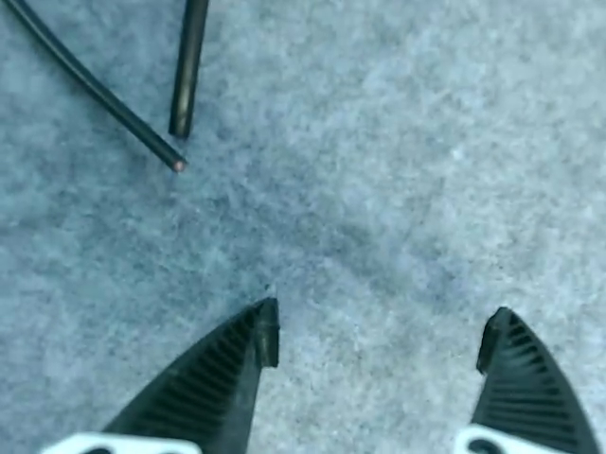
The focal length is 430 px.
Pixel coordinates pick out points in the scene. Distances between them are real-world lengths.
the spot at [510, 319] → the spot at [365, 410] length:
0.050 m
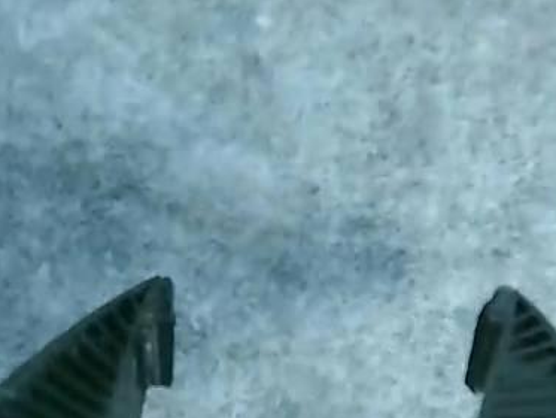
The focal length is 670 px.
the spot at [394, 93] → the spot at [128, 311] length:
0.071 m
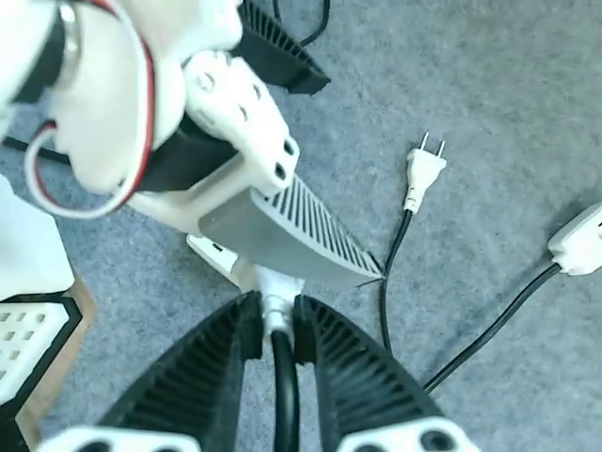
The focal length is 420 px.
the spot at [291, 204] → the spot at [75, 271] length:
0.171 m
